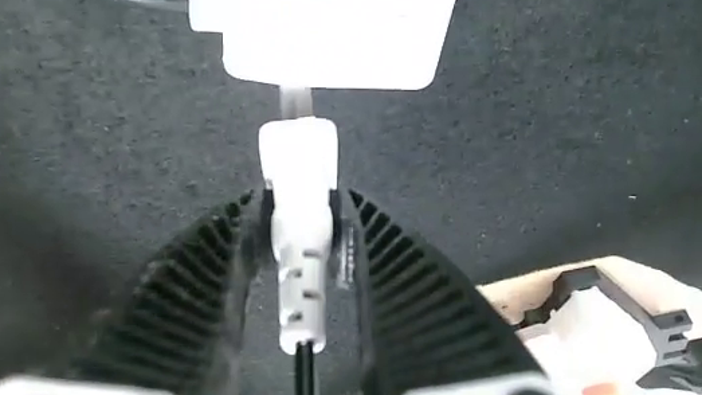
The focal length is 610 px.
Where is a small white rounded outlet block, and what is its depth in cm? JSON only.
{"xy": [313, 12], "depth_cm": 12.8}
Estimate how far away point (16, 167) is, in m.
0.175
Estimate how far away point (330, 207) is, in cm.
12.4
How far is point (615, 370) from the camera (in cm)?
24.7
